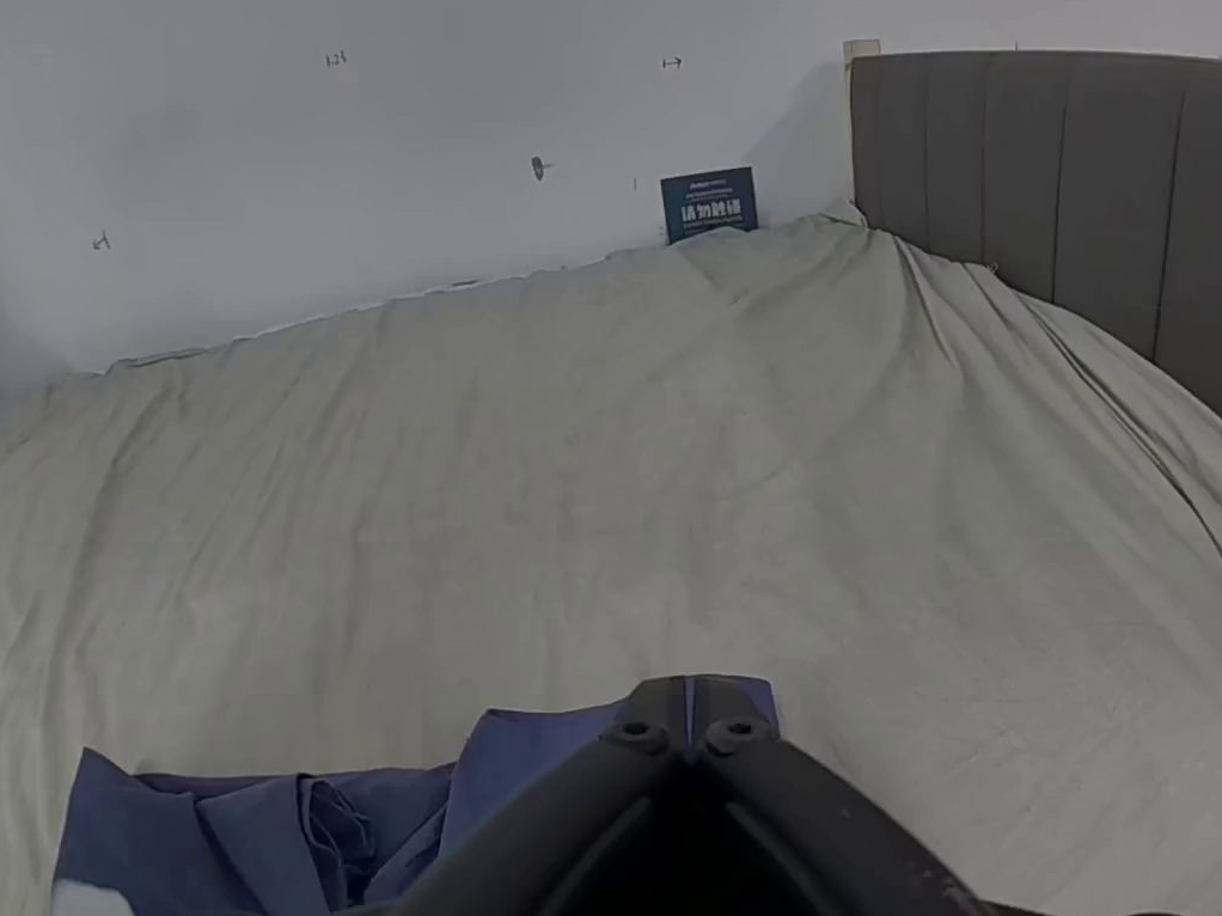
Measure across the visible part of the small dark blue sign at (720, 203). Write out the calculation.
Physical size ≈ 17.6 cm
Opposite edges: (664, 211), (755, 199)
Size in the image = sqrt((755 - 664)^2 + (211 - 199)^2) = 92 px
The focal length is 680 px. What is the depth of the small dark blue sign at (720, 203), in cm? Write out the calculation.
Depth = focal length * physical size / size in the image = 680 * 17.6 / 92 = 130.1 cm
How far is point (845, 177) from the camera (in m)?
1.276
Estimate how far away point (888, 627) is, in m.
0.373
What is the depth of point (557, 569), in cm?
45.0
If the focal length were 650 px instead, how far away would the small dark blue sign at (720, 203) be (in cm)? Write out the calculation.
Depth = focal length * physical size / size in the image = 650 * 17.6 / 92 = 124.3 cm
